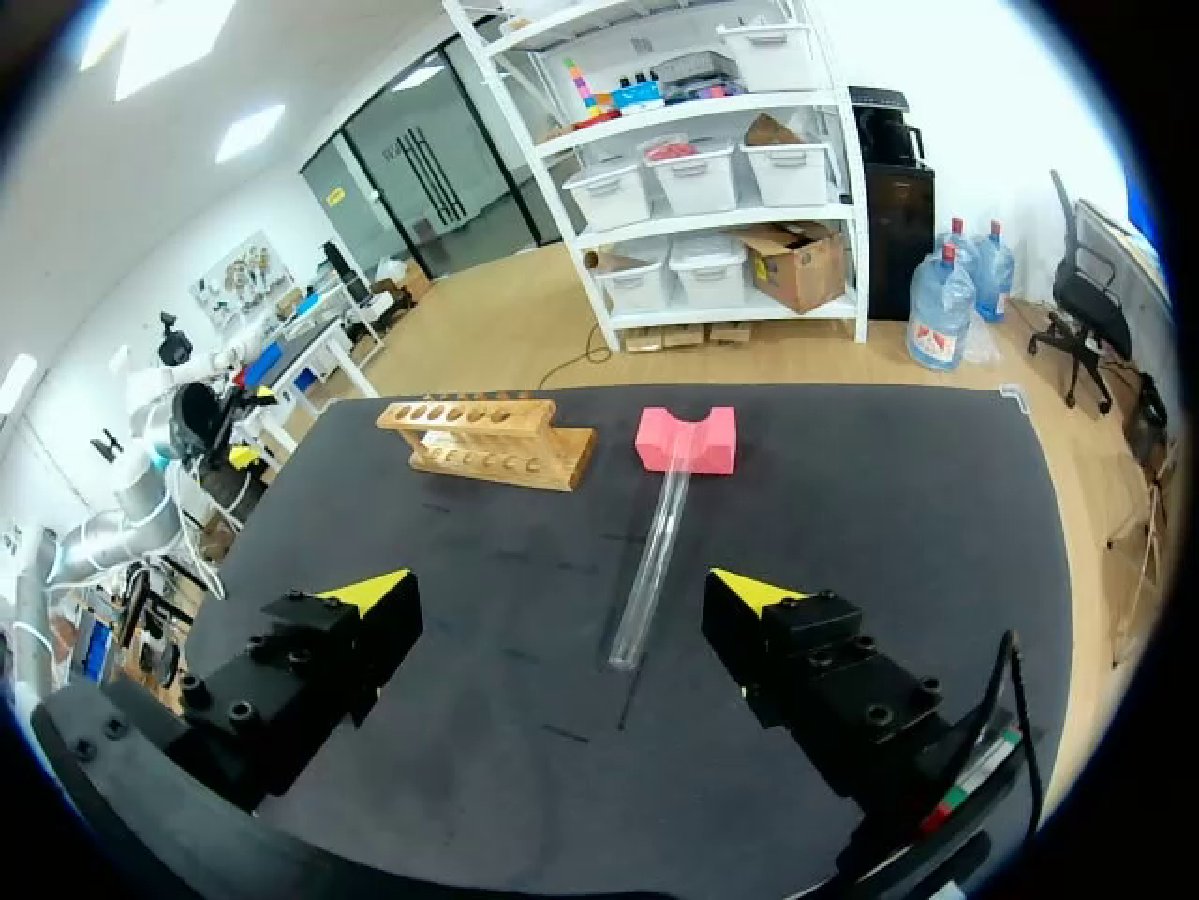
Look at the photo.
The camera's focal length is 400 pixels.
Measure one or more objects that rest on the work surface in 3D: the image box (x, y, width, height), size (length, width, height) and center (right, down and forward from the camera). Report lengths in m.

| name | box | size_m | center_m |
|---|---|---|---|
| pink foam block | [635, 407, 101, 67] | [0.080, 0.041, 0.038] | [0.077, -0.005, 0.334] |

